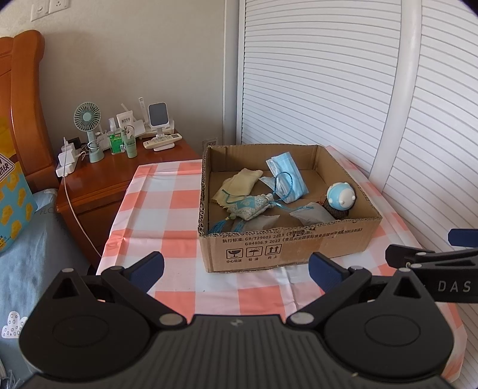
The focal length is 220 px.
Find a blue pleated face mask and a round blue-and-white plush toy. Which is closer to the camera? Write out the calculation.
Blue pleated face mask: at (283, 164), depth: about 38.7 cm
Round blue-and-white plush toy: at (341, 195), depth: about 32.4 cm
Comparison: 32.4 < 38.7
Closer to the camera: round blue-and-white plush toy
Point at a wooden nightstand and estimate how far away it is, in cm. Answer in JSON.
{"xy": [97, 187], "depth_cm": 54.8}
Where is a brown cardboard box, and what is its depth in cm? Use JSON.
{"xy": [289, 243], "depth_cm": 26.8}
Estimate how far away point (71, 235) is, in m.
0.566
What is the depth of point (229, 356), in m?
0.045
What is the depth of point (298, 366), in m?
0.041
